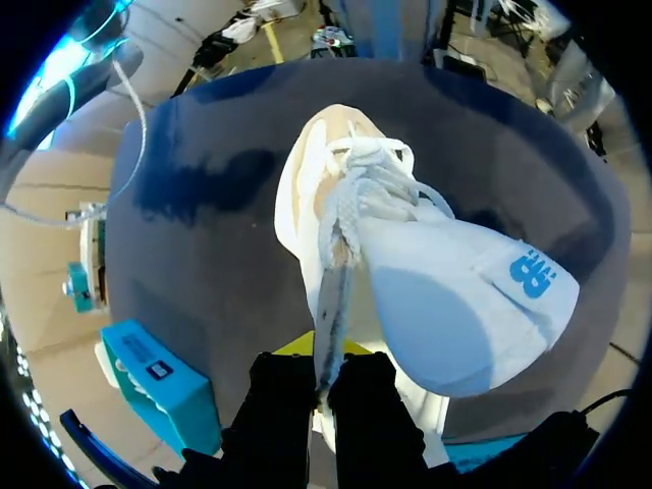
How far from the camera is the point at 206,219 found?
1.070 ft

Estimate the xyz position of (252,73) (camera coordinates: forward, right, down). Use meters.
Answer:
(0.292, -0.137, -0.334)

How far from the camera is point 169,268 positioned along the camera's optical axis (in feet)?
1.196

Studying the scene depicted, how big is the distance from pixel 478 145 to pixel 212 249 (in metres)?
0.432

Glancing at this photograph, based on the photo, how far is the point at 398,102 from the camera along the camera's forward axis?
23.4 centimetres

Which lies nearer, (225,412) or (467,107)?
(467,107)

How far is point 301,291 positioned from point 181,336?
0.324m

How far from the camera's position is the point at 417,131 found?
232 mm

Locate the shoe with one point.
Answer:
(408, 256)

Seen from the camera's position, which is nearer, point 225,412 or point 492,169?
point 492,169

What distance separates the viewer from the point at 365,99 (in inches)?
9.68

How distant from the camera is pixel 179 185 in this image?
346 mm

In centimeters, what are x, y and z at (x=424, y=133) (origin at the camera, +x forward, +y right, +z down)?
(23.0, 13.0, -15.0)

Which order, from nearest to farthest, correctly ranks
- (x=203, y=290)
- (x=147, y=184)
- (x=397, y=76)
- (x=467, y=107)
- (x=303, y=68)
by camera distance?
(x=467, y=107), (x=397, y=76), (x=303, y=68), (x=203, y=290), (x=147, y=184)

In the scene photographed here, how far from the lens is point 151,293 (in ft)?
1.300

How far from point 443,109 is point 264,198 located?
288 mm

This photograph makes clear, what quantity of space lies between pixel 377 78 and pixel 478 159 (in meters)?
0.184

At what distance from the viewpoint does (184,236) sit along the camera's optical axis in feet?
1.131
